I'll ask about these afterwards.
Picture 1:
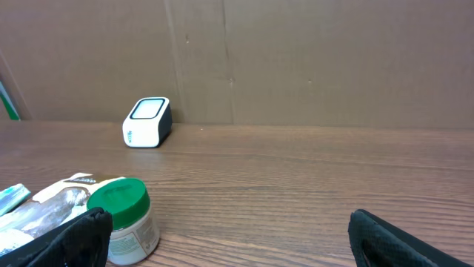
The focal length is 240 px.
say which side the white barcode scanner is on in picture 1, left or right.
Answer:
Left
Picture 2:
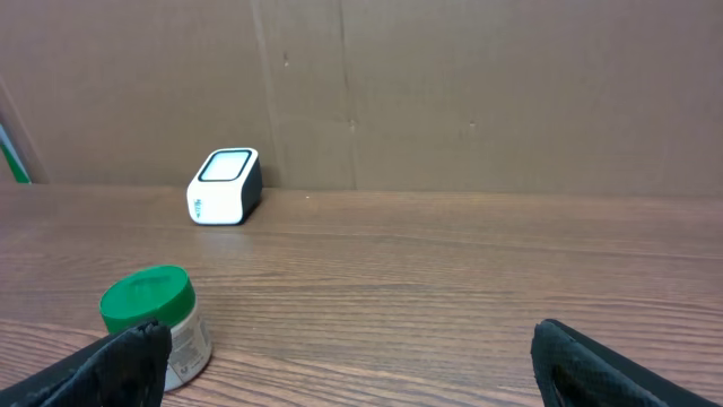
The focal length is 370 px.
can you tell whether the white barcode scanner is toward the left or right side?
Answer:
Left
